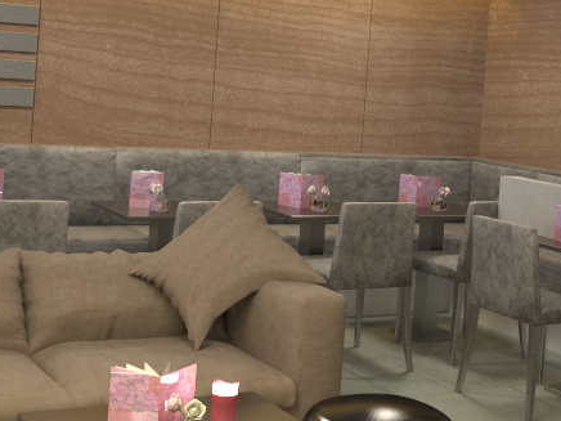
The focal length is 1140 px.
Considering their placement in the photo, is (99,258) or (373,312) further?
(373,312)

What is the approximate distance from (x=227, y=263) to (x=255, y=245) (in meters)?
0.11

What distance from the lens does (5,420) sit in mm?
3160

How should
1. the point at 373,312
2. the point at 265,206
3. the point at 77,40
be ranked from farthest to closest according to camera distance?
the point at 373,312 > the point at 77,40 > the point at 265,206

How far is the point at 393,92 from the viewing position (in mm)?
6696

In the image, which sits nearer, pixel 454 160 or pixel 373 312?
pixel 373 312

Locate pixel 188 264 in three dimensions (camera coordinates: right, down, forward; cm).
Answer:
(-30, 17, 376)

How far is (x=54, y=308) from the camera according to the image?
368 cm

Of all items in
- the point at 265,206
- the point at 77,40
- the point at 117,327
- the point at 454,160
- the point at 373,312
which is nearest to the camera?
the point at 117,327

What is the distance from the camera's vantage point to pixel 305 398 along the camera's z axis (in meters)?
3.59

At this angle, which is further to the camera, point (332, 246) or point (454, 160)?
point (454, 160)

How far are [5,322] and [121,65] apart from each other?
2.56m

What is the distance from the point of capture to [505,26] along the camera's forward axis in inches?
268

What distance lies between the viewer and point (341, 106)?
258 inches

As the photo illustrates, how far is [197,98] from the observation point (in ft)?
20.2

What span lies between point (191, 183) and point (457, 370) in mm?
1713

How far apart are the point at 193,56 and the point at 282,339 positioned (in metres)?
2.81

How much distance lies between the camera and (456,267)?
211 inches

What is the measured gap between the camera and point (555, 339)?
5701 millimetres

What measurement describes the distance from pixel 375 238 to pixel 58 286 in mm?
1696

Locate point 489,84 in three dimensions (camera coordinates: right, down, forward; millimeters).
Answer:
(1293, -776, 6940)

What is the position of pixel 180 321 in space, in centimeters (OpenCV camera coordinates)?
(-33, 36, 387)

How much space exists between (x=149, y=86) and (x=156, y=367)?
9.10ft
